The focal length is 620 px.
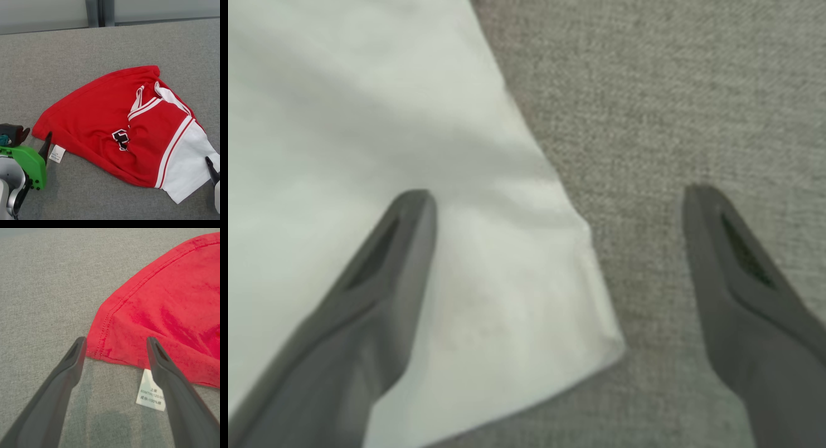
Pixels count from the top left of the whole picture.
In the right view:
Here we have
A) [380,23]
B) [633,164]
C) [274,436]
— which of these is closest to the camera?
[274,436]

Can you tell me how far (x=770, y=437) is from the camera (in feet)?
0.248

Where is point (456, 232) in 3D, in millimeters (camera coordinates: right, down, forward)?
(-12, 1, 103)

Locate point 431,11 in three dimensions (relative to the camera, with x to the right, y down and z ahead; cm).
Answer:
(-1.4, -3.1, 8.8)

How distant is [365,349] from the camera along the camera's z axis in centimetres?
8.0

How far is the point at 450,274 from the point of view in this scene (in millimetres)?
102

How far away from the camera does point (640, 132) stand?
111 mm

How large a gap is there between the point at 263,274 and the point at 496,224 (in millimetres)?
37

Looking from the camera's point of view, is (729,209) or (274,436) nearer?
(274,436)

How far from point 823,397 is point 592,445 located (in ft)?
0.139

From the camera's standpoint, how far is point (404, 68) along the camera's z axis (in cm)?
8.9

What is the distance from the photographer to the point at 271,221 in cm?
9.8

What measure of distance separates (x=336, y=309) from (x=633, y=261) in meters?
0.050

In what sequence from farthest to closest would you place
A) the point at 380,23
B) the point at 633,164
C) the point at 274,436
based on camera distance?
1. the point at 633,164
2. the point at 380,23
3. the point at 274,436

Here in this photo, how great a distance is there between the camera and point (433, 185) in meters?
0.101

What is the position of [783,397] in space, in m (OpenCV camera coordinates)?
(0.029, 0.020, 0.073)

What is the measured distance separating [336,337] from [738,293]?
51 mm

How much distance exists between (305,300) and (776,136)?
87 mm

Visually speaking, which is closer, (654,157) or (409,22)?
(409,22)

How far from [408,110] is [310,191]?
0.022 m

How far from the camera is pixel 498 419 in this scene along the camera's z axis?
0.102m

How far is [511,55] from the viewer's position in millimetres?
112
